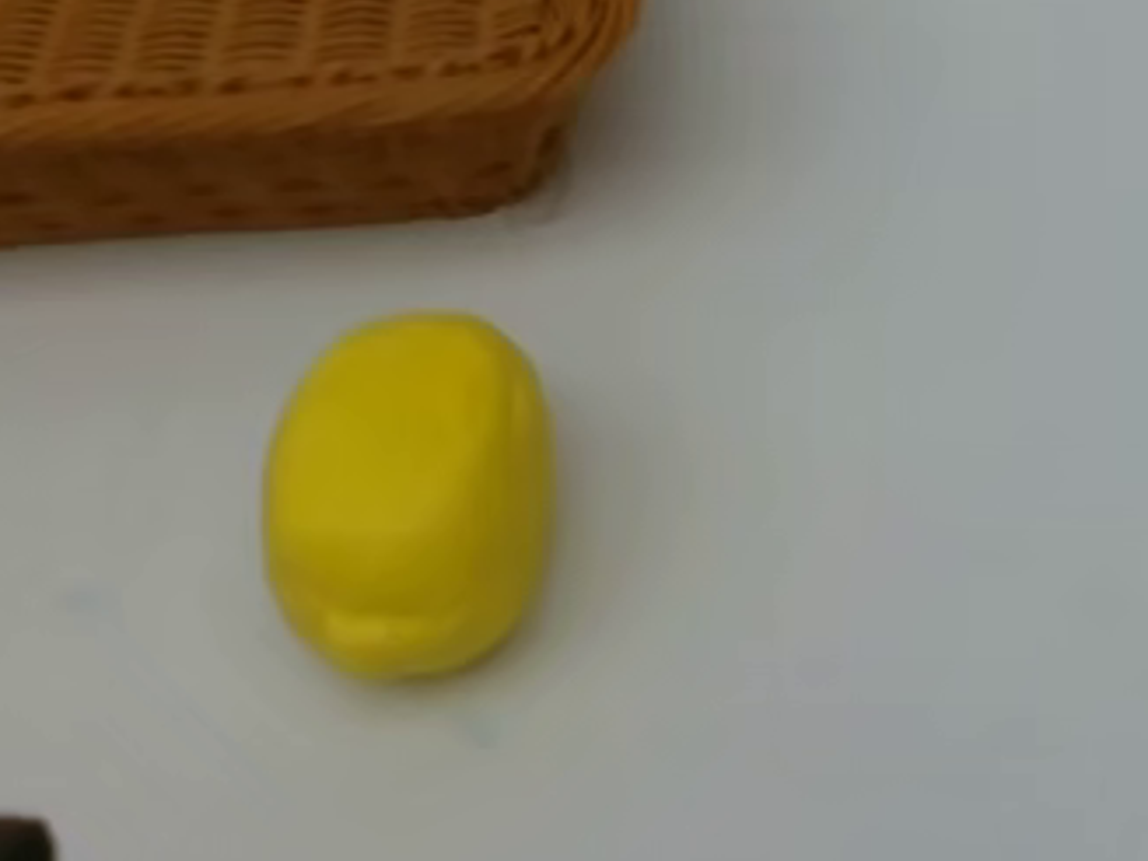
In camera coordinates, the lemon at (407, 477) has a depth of 42.2cm.
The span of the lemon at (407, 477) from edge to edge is 5.9cm.
